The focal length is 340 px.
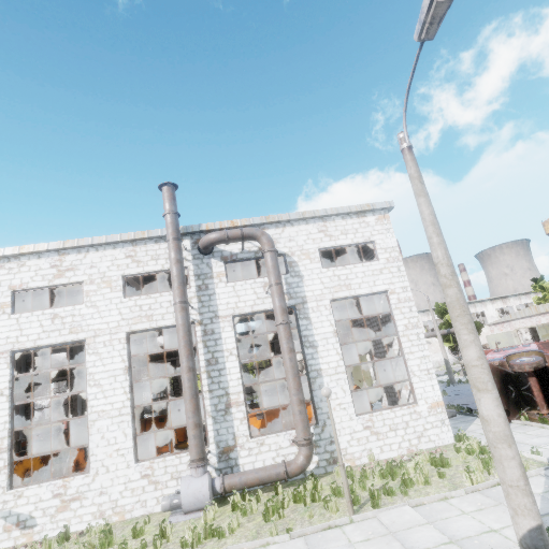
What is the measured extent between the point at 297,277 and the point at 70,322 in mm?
9922

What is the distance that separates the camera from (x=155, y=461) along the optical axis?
13237 millimetres

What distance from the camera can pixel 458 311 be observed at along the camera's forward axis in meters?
6.86

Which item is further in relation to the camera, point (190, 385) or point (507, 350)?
point (507, 350)

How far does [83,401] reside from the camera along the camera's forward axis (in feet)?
98.8

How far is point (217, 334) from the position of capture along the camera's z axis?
14863mm

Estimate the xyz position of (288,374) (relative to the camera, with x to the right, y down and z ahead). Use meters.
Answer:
(0.56, 3.97, 13.50)

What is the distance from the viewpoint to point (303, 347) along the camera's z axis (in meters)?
15.1

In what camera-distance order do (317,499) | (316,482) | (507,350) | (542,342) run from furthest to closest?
(542,342)
(507,350)
(316,482)
(317,499)

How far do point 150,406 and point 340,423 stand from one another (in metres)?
45.7

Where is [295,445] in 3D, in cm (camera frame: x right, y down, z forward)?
(88, 697, 1385)

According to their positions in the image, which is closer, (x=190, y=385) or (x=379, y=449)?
(x=190, y=385)

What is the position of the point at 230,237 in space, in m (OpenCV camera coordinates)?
(-1.90, -1.55, 14.94)

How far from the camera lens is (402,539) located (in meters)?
7.79

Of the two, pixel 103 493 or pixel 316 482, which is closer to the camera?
pixel 316 482

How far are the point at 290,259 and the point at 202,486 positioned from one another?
9.71 meters

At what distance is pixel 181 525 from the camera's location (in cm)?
1103

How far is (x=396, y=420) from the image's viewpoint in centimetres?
1448

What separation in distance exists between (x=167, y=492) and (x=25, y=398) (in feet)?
80.1

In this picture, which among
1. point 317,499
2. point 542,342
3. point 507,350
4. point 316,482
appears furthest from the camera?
point 542,342

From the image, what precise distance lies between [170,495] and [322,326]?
8709mm

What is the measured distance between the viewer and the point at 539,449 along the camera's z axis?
38.7 ft

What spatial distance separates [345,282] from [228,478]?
940 centimetres
